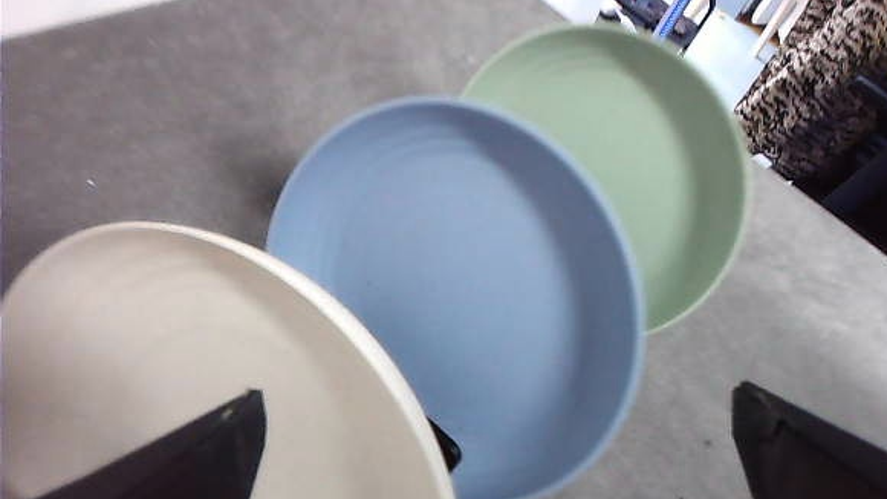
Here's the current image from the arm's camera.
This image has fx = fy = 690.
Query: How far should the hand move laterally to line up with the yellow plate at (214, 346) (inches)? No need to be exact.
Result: left: 4 inches
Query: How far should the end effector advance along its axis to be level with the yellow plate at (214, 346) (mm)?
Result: roughly 113 millimeters
